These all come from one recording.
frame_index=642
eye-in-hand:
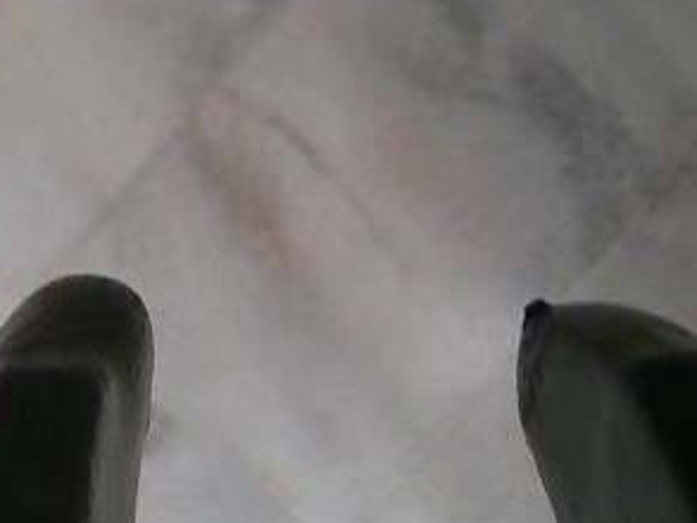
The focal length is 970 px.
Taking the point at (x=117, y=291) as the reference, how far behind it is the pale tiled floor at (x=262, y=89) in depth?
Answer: 59.7 centimetres
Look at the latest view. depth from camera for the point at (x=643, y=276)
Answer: 67.5 centimetres
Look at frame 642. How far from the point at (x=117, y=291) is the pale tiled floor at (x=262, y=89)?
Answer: 61.2 centimetres
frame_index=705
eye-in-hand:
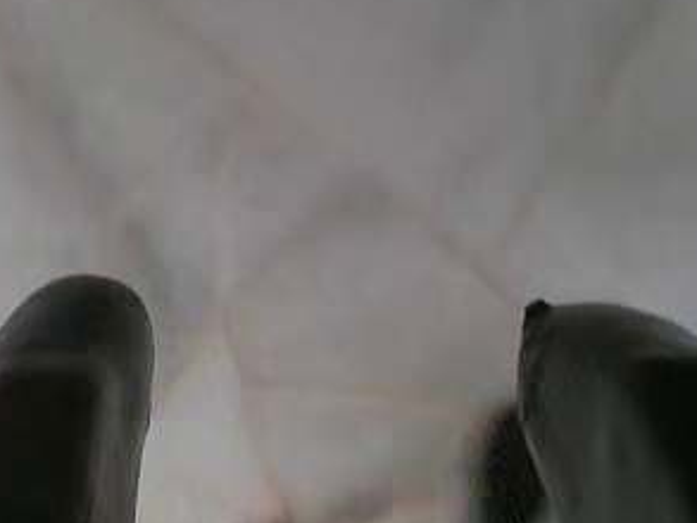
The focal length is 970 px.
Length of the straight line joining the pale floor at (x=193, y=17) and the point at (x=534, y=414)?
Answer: 60.6 centimetres
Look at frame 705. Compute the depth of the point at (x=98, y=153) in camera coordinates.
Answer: 65.8 centimetres
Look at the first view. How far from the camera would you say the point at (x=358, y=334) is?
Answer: 67.8 centimetres
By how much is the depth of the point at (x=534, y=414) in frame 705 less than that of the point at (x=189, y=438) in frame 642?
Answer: 57.6 centimetres
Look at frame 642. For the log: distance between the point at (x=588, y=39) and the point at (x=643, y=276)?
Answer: 16.7 centimetres
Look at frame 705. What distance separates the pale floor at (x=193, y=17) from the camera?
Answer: 66.4 centimetres
